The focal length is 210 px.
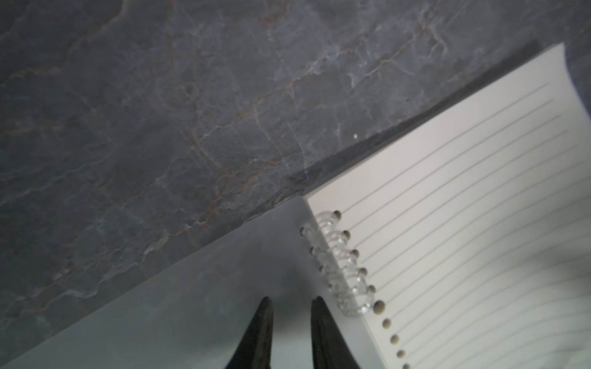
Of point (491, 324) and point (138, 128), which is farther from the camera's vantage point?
point (491, 324)

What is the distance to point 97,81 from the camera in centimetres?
8.1

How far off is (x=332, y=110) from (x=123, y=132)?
88 mm

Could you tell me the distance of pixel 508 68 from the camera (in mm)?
102

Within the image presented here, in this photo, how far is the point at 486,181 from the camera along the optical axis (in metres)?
0.100

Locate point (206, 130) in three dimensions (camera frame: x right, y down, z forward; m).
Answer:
(-0.037, -0.022, 0.088)

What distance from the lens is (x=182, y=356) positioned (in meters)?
0.096

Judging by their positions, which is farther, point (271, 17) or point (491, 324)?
point (491, 324)

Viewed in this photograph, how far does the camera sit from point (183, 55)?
84 mm

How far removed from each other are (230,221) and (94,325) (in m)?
0.071

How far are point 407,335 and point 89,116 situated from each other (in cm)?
16.7

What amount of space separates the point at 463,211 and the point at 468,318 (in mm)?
52

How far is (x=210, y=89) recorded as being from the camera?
0.284ft

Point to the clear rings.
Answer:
(338, 252)

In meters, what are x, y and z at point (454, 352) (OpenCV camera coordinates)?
(0.083, 0.080, 0.106)

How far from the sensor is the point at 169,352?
3.72 inches

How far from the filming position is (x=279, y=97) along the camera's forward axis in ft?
0.297
